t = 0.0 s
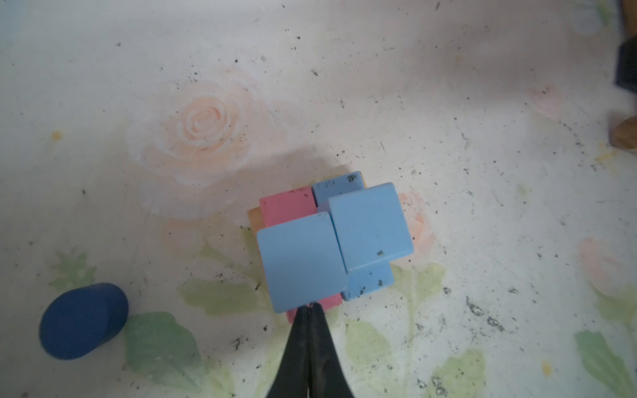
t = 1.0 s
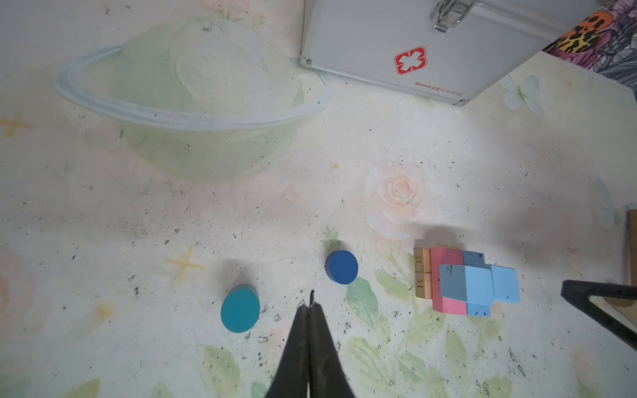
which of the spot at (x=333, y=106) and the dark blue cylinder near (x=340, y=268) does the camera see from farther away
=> spot at (x=333, y=106)
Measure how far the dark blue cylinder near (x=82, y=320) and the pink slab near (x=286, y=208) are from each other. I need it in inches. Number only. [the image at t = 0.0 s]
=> 4.4
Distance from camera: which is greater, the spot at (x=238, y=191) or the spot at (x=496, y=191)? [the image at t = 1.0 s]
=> spot at (x=496, y=191)
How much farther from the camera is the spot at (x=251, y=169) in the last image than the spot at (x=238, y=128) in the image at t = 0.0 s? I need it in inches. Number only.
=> 3.2
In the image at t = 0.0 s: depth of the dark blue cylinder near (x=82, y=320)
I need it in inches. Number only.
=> 4.3
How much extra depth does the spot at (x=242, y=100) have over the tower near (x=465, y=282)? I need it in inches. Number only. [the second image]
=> 2.2
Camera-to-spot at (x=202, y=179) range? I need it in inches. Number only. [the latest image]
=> 8.7
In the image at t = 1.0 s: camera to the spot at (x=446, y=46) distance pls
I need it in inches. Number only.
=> 9.6
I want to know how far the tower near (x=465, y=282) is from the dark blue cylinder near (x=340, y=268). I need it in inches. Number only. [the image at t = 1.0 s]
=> 4.3
